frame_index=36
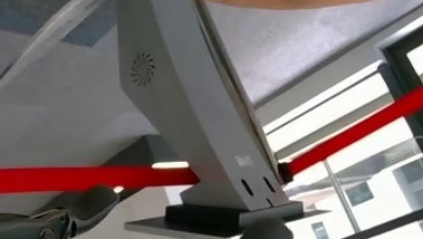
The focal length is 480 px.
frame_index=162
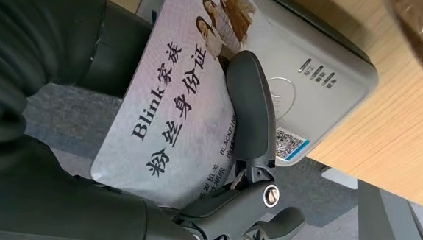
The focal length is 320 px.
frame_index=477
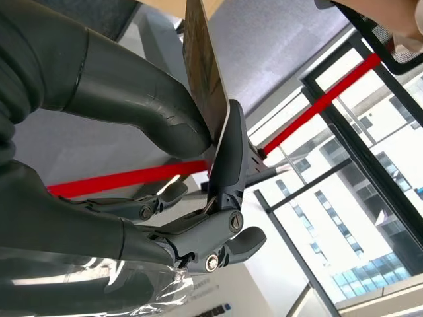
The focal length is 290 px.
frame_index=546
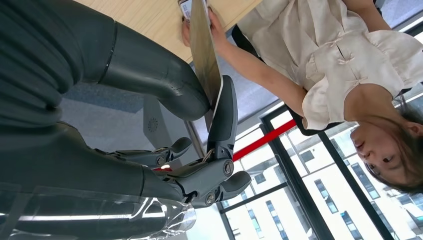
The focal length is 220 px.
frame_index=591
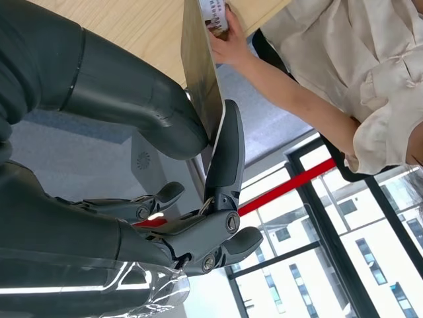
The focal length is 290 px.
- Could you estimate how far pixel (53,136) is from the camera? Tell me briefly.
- The scene depth at pixel (53,136) is 1.83 meters.
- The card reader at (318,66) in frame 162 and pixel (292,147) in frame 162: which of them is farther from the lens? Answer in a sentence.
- Of the card reader at (318,66) in frame 162 and pixel (292,147) in frame 162, the one farther from the camera is pixel (292,147) in frame 162.
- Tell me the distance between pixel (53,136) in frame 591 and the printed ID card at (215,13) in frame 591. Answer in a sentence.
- A straight line from pixel (53,136) in frame 591 to the printed ID card at (215,13) in frame 591 would be 1.70 meters long.
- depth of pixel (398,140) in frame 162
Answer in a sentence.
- Along the camera's viewing axis, pixel (398,140) in frame 162 is 0.23 meters out.
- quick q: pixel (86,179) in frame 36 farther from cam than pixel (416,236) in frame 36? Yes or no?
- No.
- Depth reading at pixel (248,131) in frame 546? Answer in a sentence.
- The range from the camera to pixel (248,131) in frame 546 is 3.86 meters.
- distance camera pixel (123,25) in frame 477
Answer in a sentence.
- Pixel (123,25) in frame 477 has a depth from the camera of 1.45 meters.
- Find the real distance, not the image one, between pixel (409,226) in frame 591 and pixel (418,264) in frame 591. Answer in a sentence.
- The segment joining pixel (409,226) in frame 591 and pixel (418,264) in frame 591 has a length of 0.37 meters.
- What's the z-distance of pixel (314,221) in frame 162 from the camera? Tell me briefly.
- Pixel (314,221) in frame 162 is at a depth of 1.86 meters.
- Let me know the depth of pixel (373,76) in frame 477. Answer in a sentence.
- Relative to the camera, pixel (373,76) in frame 477 sits at a depth of 3.24 meters.
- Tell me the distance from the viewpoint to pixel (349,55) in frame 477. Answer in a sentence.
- The range from the camera to pixel (349,55) in frame 477 is 3.38 meters.
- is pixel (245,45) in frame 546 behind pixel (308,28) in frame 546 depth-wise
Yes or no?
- Yes.
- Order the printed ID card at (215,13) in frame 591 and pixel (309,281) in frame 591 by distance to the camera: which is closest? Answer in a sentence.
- Of the printed ID card at (215,13) in frame 591 and pixel (309,281) in frame 591, the camera is closer to the printed ID card at (215,13) in frame 591.
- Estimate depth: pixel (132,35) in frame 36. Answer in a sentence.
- From the look of it, pixel (132,35) in frame 36 is 1.37 meters from the camera.
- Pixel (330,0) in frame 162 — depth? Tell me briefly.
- Pixel (330,0) in frame 162 is at a depth of 0.16 meters.
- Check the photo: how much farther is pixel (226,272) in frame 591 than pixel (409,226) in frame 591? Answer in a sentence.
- Measured from the camera, pixel (226,272) in frame 591 sits behind pixel (409,226) in frame 591 by 0.97 meters.
